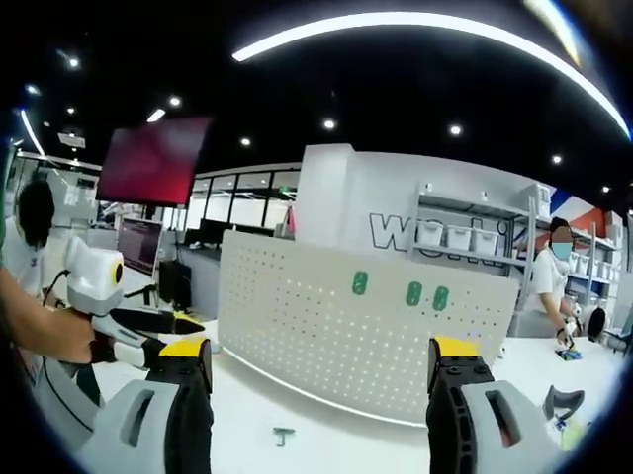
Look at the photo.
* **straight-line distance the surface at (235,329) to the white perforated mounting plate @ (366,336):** 362 millimetres
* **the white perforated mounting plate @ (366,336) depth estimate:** 373 millimetres
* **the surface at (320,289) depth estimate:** 418 millimetres
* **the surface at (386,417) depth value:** 337 millimetres
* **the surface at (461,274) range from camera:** 307 millimetres
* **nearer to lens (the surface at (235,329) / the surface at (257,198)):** the surface at (235,329)
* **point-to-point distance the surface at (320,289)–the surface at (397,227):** 2486 millimetres
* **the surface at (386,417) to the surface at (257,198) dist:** 4329 millimetres
